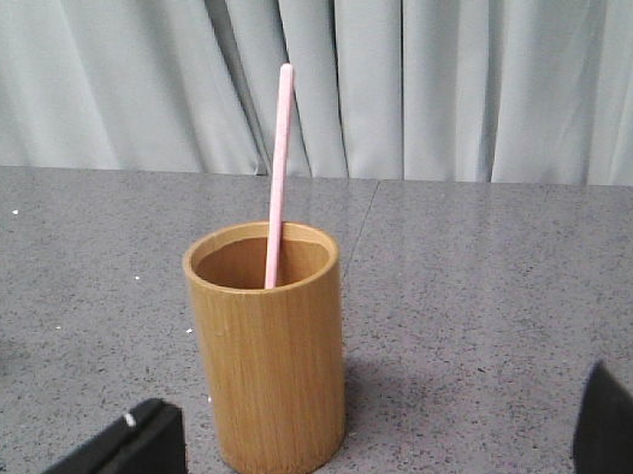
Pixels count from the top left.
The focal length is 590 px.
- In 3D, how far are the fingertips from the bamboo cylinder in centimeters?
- Around 18.4 cm to the bamboo cylinder.
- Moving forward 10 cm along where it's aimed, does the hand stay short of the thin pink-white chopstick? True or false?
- True.
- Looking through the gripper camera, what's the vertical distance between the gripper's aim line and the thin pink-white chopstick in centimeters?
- Should be 6.1 cm up.
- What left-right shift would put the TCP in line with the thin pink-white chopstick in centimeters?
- Best guess: 4.9 cm to the left.
